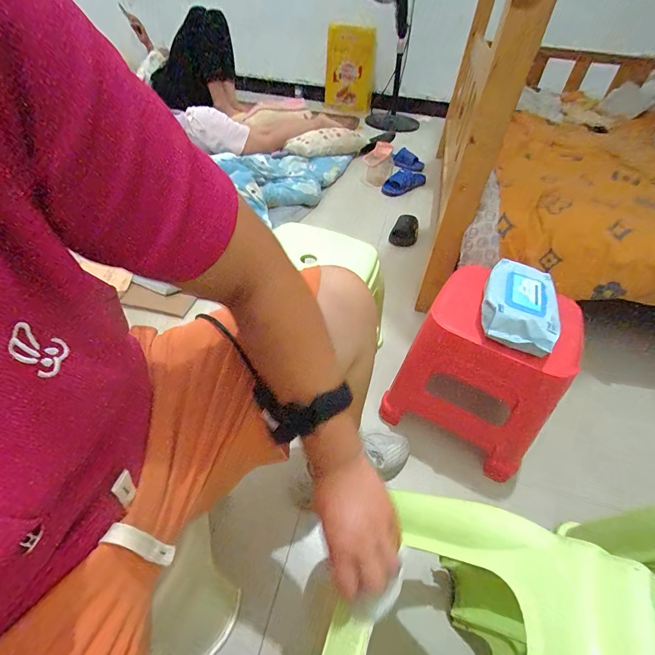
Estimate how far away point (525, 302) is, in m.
0.569
